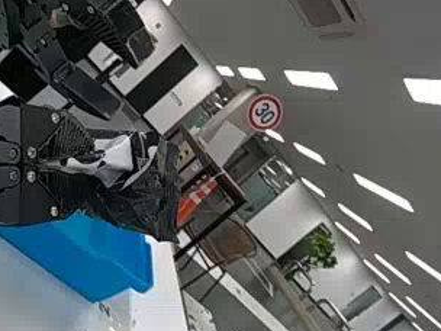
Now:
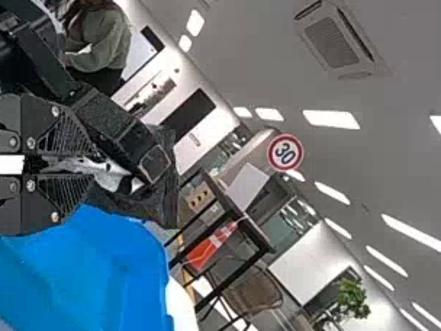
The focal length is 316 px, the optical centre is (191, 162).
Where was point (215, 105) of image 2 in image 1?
[197, 63]
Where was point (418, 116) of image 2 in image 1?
[393, 79]
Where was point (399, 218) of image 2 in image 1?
[369, 177]
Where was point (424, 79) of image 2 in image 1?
[401, 41]
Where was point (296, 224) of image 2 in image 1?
[274, 183]
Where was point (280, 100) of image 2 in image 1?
[261, 60]
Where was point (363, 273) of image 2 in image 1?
[334, 229]
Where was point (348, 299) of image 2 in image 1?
[318, 251]
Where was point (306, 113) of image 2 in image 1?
[287, 73]
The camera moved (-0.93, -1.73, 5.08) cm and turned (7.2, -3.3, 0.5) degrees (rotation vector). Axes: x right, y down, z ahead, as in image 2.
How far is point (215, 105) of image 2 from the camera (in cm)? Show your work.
Match in image 1: (197, 63)
Lens distortion: small
With the camera's turn undone = (197, 63) rotated by (-7.2, 3.3, -0.5) degrees = (214, 105)
Parallax in x = 214 − 215 = -1 px, too small to triangulate
Depth by eye ≈ 757.8 cm
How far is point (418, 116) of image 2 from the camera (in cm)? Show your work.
Match in image 1: (393, 79)
Lens distortion: small
With the camera's turn undone = (393, 79) rotated by (-7.2, 3.3, -0.5) degrees = (413, 116)
Parallax in x = 413 − 418 = -5 px, too small to triangulate
Depth by eye ≈ 278.5 cm
